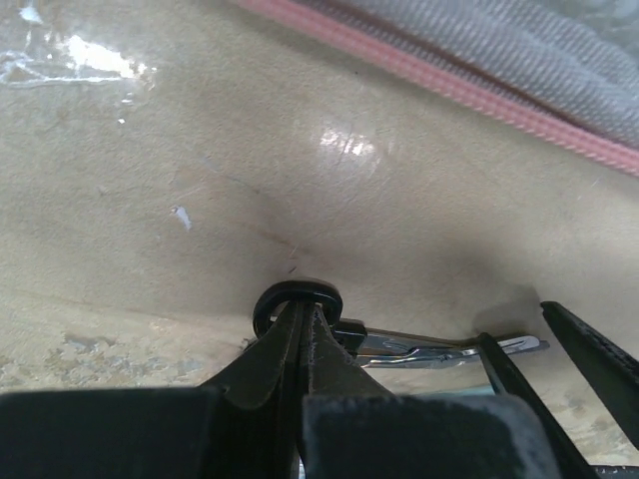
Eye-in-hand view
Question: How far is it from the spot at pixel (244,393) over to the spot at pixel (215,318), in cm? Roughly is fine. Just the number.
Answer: 8

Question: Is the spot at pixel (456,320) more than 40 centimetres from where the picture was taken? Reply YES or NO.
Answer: NO

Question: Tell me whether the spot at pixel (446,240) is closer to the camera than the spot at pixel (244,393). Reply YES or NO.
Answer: NO

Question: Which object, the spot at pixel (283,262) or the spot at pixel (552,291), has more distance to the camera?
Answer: spot at pixel (552,291)

